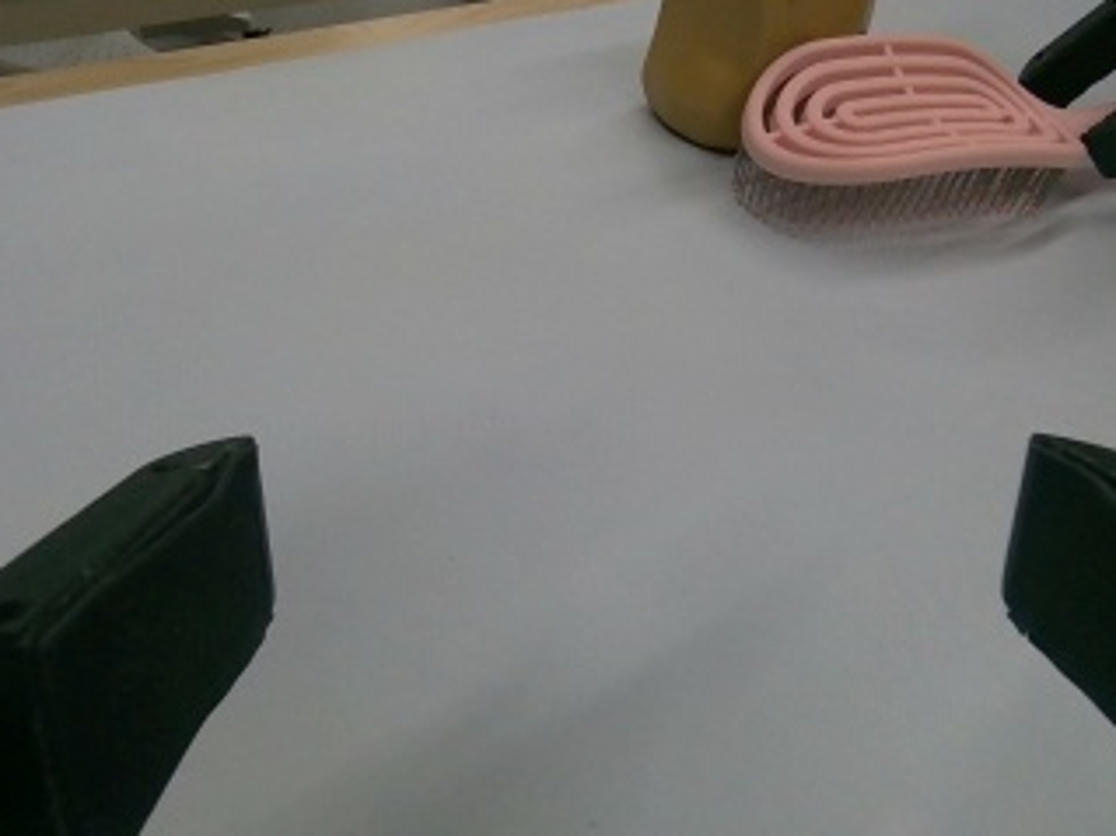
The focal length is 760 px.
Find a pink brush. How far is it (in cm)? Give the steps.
Position in the image: (897, 134)
Edges: (743, 132), (1082, 132)
Size in the image = 1082 - 743 = 339 px
Physical size ≈ 11.8 cm
Depth = focal length · physical size / size in the image = 760 · 11.8 / 339 = 26.5 cm
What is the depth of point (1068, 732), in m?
0.137
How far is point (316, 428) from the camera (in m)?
0.182
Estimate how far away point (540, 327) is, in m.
0.214
